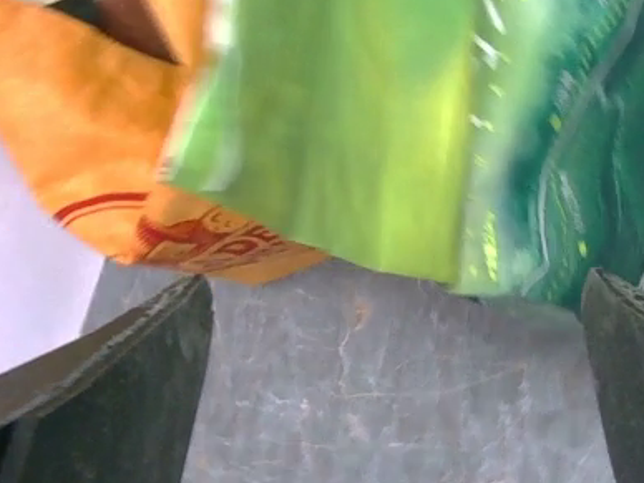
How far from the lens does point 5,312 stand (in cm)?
62.3

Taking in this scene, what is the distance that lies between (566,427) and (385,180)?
0.26 metres

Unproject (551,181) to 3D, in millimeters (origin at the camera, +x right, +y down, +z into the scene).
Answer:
(97, -25, 292)

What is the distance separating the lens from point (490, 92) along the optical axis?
0.846 ft

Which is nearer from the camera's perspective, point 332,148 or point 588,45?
point 332,148

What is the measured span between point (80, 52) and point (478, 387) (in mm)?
294

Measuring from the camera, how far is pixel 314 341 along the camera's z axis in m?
0.52

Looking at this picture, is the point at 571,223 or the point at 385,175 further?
the point at 571,223

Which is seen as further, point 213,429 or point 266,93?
point 213,429

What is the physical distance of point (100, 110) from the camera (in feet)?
1.22

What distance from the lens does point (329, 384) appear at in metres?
0.50

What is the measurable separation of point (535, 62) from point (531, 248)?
7.3 cm

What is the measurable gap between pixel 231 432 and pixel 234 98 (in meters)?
0.45

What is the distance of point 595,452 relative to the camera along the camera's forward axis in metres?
0.39

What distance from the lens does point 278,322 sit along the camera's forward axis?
535mm

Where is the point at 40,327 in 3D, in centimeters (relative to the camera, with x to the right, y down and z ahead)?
(-23.9, 7.3, 65.1)

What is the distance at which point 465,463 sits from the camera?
438 millimetres

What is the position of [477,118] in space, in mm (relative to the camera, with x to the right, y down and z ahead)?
(55, -44, 249)

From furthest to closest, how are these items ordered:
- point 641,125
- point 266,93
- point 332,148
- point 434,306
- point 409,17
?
point 434,306
point 641,125
point 409,17
point 332,148
point 266,93

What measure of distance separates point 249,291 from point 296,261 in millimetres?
97

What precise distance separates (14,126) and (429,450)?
30.0cm

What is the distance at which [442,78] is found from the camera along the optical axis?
222 mm

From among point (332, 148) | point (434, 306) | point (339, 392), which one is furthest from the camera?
point (339, 392)
